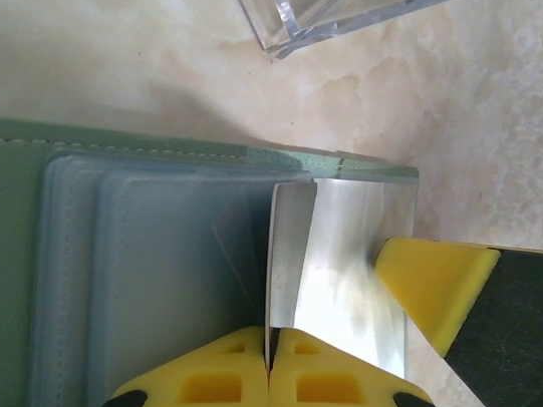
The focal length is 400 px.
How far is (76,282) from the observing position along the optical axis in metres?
0.071

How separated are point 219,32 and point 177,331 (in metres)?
0.069

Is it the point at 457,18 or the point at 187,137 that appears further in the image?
the point at 457,18

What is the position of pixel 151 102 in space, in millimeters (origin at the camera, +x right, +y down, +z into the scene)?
(-26, -22, 84)

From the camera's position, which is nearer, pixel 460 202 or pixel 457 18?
pixel 457 18

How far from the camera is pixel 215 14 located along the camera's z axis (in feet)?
0.298

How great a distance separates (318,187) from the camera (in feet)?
0.406

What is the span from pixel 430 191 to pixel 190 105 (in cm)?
13.8

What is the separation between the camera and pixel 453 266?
121mm

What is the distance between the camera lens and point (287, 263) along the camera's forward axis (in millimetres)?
108

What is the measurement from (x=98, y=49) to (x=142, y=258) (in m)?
0.041

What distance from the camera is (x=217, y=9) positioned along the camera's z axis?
0.091m

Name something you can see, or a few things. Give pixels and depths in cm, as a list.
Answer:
- dark credit card (291, 253): 11.1 cm
- grey-green card holder (2, 263): 6.7 cm

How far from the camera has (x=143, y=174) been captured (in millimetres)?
77

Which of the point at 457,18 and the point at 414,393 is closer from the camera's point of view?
the point at 414,393

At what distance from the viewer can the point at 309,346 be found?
8.0cm

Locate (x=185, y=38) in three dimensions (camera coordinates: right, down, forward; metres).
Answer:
(-0.019, -0.036, 0.087)

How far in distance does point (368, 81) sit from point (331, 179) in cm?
3.9
